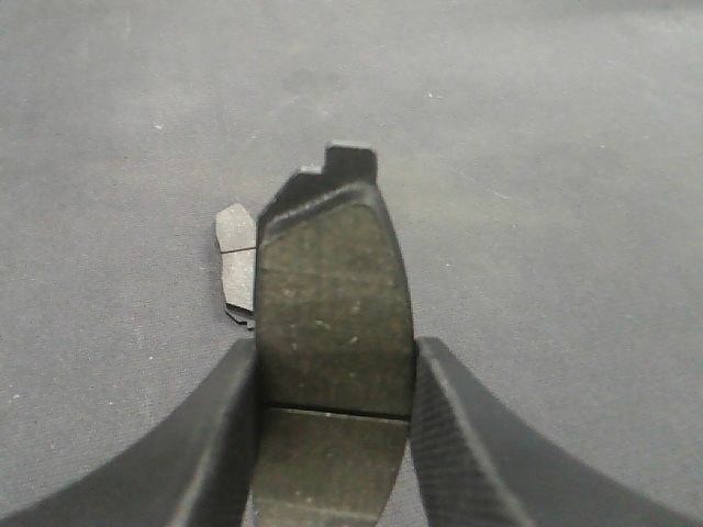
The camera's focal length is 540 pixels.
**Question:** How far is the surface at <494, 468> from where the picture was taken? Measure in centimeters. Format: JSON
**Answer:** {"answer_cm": 7.2}

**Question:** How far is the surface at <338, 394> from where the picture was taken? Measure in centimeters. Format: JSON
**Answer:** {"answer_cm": 12.1}

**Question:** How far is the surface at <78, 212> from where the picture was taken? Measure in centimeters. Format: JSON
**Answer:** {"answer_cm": 42.9}

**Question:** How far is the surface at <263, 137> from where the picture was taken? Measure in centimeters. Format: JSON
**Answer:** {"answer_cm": 50.6}

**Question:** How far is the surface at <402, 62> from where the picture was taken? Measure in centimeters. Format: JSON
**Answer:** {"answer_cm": 61.1}

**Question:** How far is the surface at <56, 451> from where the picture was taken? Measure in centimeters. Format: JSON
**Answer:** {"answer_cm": 31.9}

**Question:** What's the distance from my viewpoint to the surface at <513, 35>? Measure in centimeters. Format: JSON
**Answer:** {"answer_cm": 67.4}

